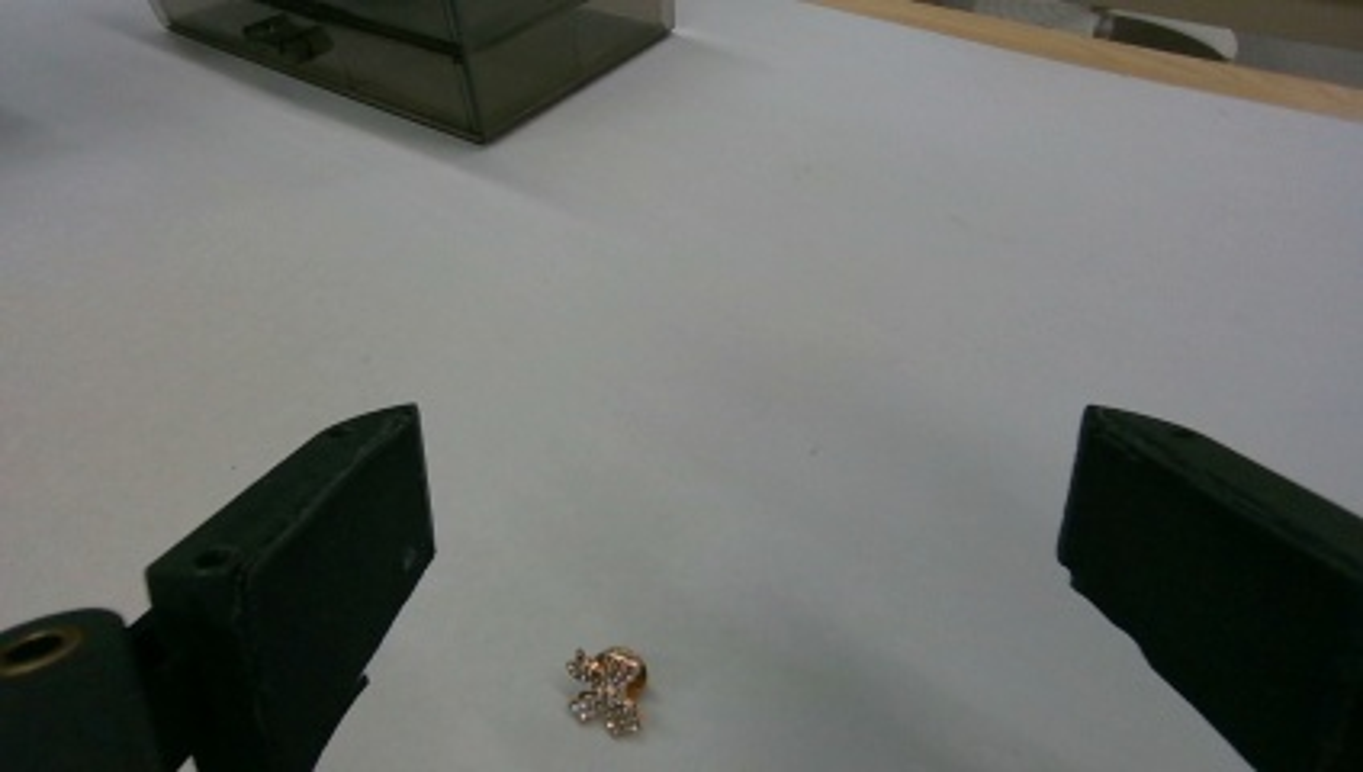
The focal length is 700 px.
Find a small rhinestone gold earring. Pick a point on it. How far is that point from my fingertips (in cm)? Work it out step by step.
Where the fingertips would meet: at (735, 426), depth ≈ 11.2 cm
Small rhinestone gold earring: at (605, 689), depth ≈ 13.1 cm
Ahead = object depth - fingertip depth = 13.1 - 11.2 = 1.9 cm
Right of the fingertips ≈ -2.3 cm
Down from the fingertips ≈ 5.1 cm
Distance = √(ahead² + right² + down²) = √(1.9² + (-2.3)² + 5.1²) = 5.9 cm
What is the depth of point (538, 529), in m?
0.16
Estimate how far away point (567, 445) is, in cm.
17.4
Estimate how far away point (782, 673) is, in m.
0.14
